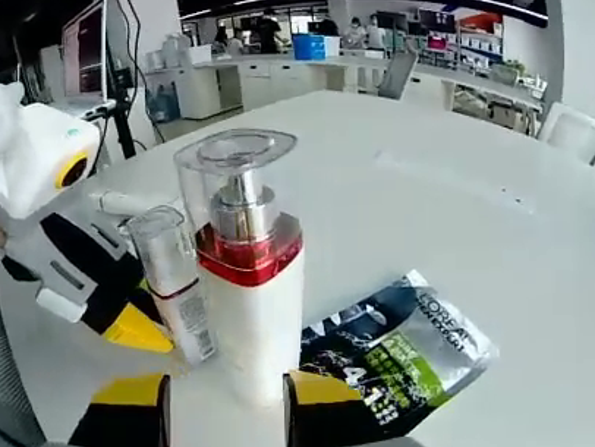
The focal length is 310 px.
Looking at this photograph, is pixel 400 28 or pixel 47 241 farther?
pixel 400 28

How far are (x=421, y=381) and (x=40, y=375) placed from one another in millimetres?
302

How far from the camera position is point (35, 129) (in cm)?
11.4

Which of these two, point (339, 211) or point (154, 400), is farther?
point (339, 211)

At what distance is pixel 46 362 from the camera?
179 millimetres

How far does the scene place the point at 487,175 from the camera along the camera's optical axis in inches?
19.07

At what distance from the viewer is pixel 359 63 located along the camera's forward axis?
7.743ft

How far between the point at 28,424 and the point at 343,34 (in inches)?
234.64

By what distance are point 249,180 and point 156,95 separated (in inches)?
163.37

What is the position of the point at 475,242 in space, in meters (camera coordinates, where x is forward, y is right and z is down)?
(0.324, 0.215, 0.019)

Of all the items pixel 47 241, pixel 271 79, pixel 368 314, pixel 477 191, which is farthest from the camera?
pixel 271 79

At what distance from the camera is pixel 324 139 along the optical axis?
608 mm

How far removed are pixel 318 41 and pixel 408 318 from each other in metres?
2.835

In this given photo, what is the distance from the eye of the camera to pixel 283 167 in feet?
1.626

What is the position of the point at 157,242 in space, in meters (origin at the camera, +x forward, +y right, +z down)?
(0.149, -0.073, 0.010)

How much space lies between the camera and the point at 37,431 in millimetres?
133

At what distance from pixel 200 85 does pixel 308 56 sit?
1498 mm

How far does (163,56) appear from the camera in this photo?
3301mm

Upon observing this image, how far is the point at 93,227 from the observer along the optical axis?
0.186m

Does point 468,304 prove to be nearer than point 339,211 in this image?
Yes

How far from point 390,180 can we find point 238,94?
147.70 inches

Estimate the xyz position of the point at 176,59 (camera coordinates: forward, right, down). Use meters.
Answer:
(3.204, -1.374, -2.058)

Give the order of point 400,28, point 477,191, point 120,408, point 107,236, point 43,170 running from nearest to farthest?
1. point 120,408
2. point 43,170
3. point 107,236
4. point 477,191
5. point 400,28
